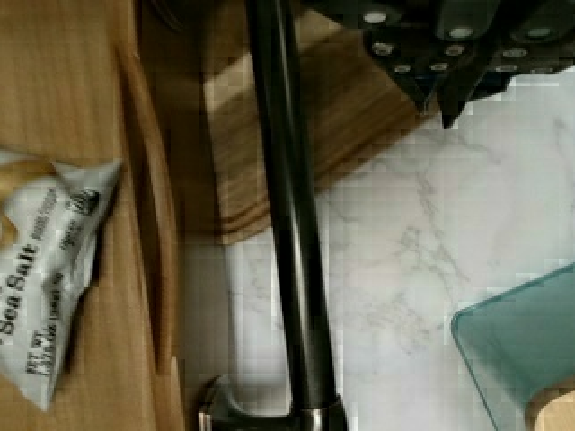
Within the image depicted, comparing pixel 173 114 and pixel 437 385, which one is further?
pixel 437 385

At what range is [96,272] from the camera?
317 mm

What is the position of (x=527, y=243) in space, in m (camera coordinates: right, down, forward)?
(0.143, 0.017, 0.322)

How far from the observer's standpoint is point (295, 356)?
0.838 feet

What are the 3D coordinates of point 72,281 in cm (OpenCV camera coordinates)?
(-10.9, 3.3, 29.3)

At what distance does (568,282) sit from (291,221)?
0.159 metres

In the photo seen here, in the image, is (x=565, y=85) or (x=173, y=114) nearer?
(x=173, y=114)

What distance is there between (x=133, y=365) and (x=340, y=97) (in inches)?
7.53

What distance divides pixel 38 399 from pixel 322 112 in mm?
212

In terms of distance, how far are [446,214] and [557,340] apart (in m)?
0.114

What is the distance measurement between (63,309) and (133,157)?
0.103 m

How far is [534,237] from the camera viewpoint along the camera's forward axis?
32.1 centimetres

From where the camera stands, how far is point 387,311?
1.099 feet

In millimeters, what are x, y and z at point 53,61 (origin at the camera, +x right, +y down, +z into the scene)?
(-129, -85, 317)

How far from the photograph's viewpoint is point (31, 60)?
1.045 ft

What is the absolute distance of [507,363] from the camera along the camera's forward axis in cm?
23.4

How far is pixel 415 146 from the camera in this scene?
1.073 feet

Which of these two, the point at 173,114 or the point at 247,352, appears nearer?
the point at 173,114

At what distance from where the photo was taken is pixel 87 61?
0.314 m

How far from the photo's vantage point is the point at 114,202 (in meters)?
0.314
